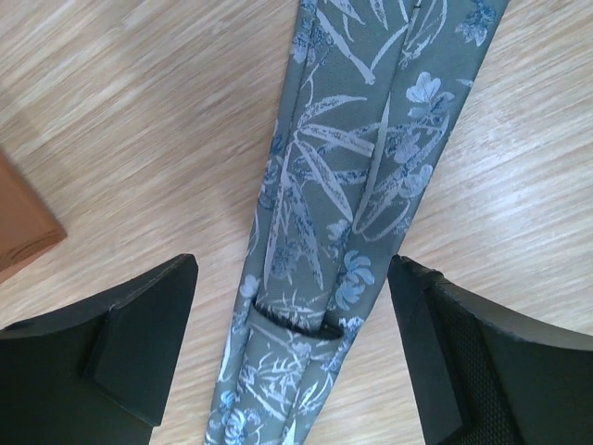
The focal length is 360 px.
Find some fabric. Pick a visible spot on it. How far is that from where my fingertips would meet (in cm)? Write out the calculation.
Where the fingertips would meet: pixel (291, 266), depth ≈ 14.9 cm
Fabric: pixel (382, 73), depth ≈ 13.5 cm
Forward = object depth - fingertip depth = 13.5 - 14.9 = -1.4 cm
Right of the fingertips ≈ 3.4 cm
Down from the fingertips ≈ -7.3 cm
Straight-line distance = √(forward² + right² + down²) = √((-1.4)² + 3.4² + (-7.3)²) = 8.2 cm
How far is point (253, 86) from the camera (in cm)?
15.2
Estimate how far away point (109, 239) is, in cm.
18.7
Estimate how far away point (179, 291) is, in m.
0.13
